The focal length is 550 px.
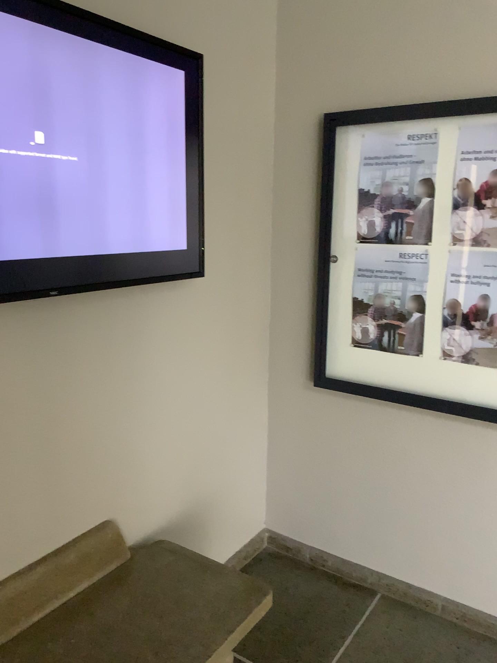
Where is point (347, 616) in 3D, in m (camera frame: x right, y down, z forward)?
(0.40, 1.19, 2.24)

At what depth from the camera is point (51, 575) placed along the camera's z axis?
5.31 feet

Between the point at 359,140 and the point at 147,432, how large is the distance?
4.53 feet

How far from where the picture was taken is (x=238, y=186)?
2234mm

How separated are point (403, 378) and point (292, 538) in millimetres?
1005

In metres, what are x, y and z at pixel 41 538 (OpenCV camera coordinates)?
(-0.61, 0.63, 1.62)

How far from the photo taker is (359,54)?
2107 millimetres

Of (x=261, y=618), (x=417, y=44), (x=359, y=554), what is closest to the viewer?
(x=417, y=44)

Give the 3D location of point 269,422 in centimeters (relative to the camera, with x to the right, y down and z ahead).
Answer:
(10, 46, 259)

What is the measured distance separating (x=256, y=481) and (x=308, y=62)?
1.88m

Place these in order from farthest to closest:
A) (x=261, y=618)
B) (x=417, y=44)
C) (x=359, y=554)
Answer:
1. (x=359, y=554)
2. (x=261, y=618)
3. (x=417, y=44)

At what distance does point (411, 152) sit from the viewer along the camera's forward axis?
2051 millimetres

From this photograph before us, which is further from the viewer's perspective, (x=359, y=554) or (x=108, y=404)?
(x=359, y=554)

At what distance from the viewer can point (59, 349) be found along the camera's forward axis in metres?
1.60

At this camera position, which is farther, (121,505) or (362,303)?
(362,303)

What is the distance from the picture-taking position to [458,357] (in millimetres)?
2092

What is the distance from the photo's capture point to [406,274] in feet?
7.05

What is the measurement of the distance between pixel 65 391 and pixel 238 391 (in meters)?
0.94

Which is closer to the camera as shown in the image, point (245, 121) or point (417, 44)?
point (417, 44)

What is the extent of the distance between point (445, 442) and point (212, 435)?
36.8 inches

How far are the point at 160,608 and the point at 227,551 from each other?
36.6 inches

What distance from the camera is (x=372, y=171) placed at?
7.07ft

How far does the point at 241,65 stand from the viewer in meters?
2.16
